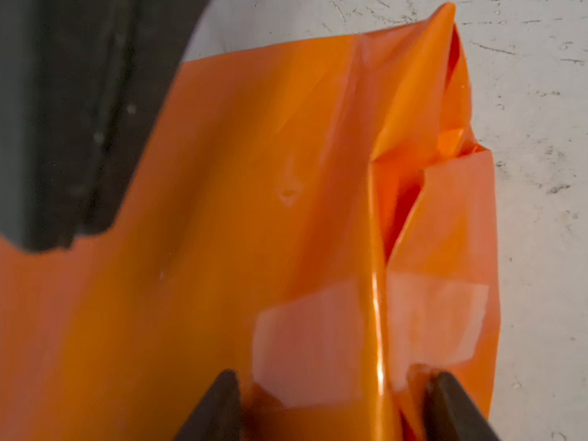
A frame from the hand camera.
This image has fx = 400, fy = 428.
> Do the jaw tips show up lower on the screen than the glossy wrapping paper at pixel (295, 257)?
Yes.
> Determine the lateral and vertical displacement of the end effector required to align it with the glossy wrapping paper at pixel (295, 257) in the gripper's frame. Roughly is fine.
11 millimeters left and 25 millimeters up in the gripper frame.
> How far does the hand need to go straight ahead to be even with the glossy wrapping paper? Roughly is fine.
Approx. 18 millimeters.
